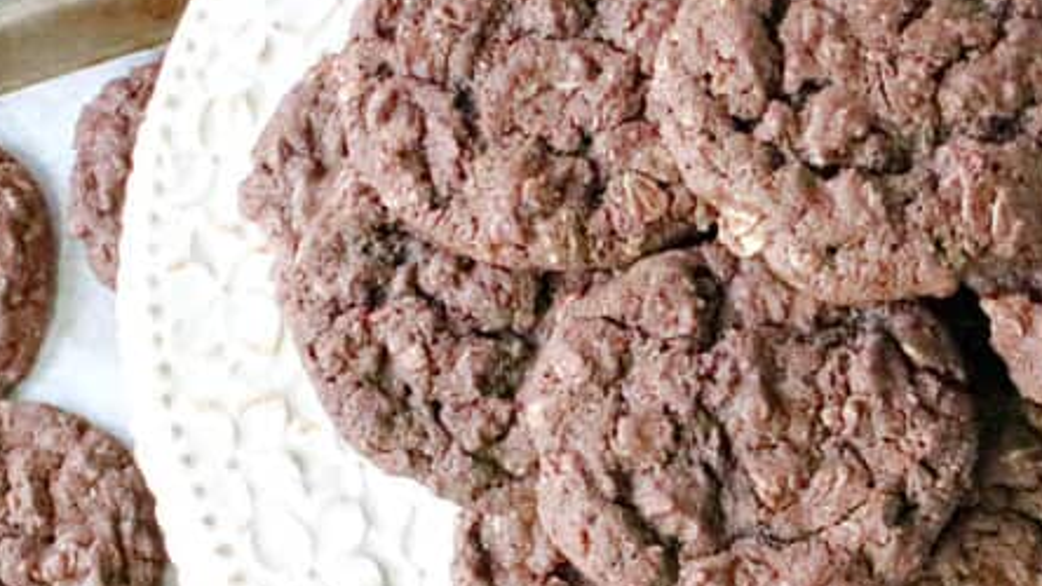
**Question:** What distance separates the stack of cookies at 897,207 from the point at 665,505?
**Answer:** Approximately 2.6 in.

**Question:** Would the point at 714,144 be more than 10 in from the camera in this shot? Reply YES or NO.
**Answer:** YES

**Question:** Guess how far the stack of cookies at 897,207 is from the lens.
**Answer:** I'd say 21.1 in.

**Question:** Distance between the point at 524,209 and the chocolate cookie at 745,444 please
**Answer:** I'd say 2.2 in.

